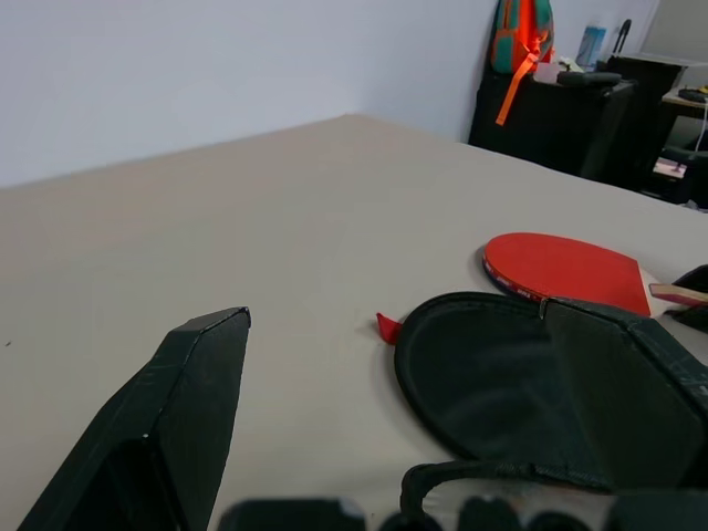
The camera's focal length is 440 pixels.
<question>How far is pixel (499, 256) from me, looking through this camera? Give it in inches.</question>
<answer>About 16.2 in</answer>
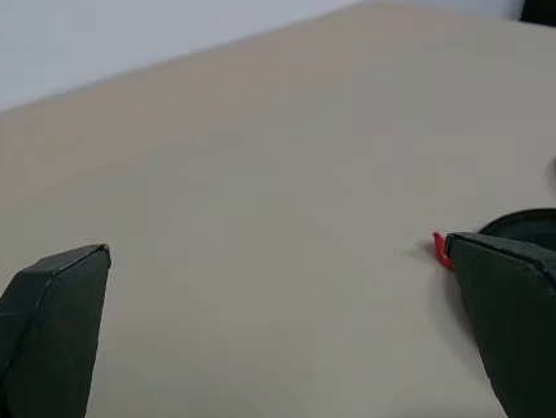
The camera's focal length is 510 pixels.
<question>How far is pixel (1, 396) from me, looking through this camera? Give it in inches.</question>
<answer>About 2.2 in</answer>
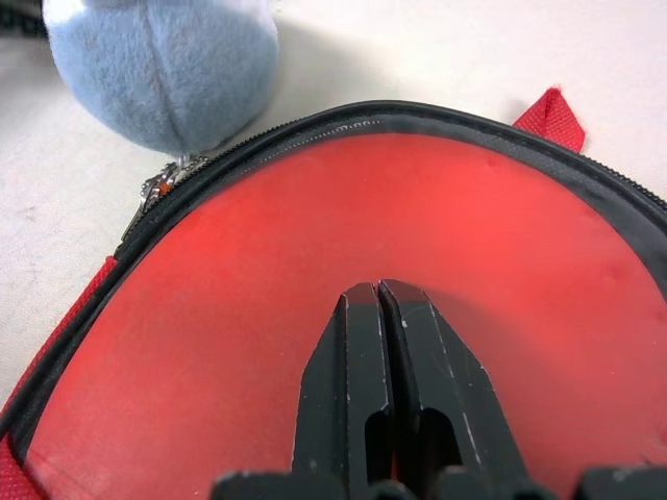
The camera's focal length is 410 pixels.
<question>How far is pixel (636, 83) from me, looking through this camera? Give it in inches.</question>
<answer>About 5.8 in</answer>
